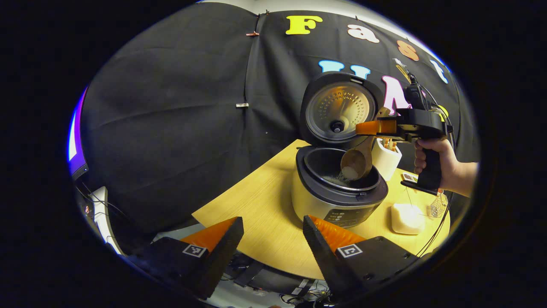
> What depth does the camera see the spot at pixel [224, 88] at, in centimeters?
Approximately 72.0 cm
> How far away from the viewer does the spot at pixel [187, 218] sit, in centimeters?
Approximately 74.3 cm
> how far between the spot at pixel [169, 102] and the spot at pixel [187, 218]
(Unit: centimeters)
Approximately 85.7 cm
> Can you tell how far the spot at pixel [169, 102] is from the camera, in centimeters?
Approximately 46.9 cm
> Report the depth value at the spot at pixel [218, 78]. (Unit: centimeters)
Approximately 64.5 cm
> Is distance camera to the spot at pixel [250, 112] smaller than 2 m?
Yes
